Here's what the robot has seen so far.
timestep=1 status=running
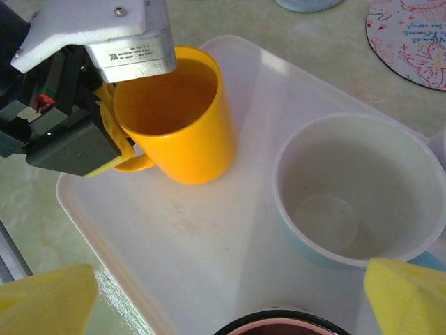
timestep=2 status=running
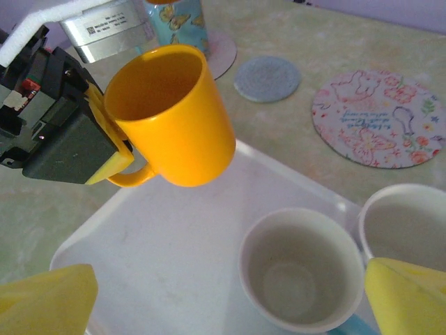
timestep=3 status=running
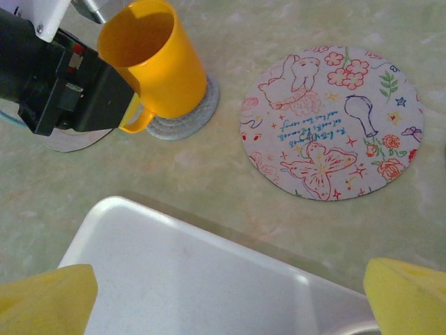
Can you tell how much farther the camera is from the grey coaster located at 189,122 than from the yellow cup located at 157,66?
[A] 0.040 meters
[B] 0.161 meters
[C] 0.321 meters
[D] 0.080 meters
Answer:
D
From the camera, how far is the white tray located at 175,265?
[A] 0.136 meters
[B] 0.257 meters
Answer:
B
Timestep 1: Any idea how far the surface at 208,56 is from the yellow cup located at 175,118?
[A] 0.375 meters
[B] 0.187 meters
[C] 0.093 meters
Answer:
C
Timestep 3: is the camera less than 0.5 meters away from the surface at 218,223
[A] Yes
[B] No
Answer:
A
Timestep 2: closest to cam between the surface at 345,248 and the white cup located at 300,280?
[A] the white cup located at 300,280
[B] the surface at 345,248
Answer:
B
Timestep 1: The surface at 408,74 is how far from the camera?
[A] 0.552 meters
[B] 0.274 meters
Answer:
B
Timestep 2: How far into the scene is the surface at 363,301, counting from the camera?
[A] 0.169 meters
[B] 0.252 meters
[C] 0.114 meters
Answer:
B
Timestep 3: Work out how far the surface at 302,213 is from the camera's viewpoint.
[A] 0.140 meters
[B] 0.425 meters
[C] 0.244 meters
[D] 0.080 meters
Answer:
C
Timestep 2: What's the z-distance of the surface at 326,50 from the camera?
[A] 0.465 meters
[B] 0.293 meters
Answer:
A
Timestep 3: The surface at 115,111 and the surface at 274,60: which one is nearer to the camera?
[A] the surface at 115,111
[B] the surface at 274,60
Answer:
A
